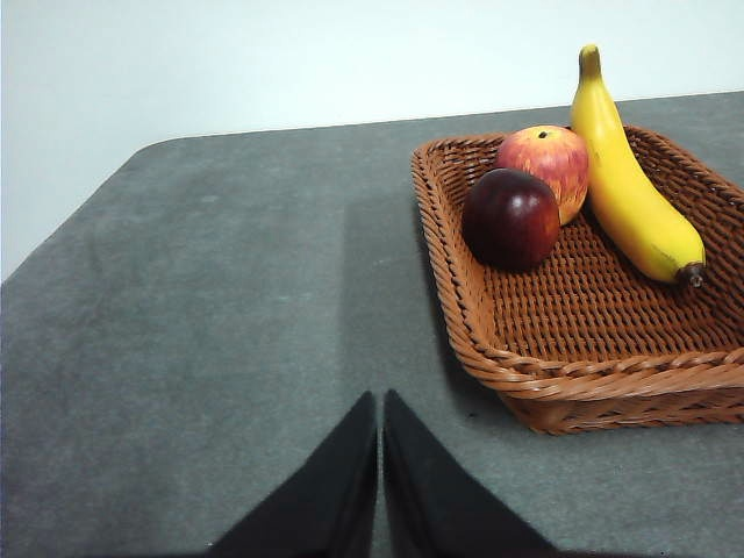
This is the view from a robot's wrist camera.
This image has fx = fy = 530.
How wide do my fingers need to spread to hold the dark red-purple round fruit at (509,212)?
6.1 cm
As seen in the photo, which lies farther from the camera: the woven brown wicker basket at (582,343) or the red apple at (549,151)?
the red apple
Straight-line distance, the dark red-purple round fruit at (509,212) to the yellow banana at (659,241)?
8.8 cm
Please tell me the depth of the dark red-purple round fruit at (509,212) as seen from the camera.
32.8 cm
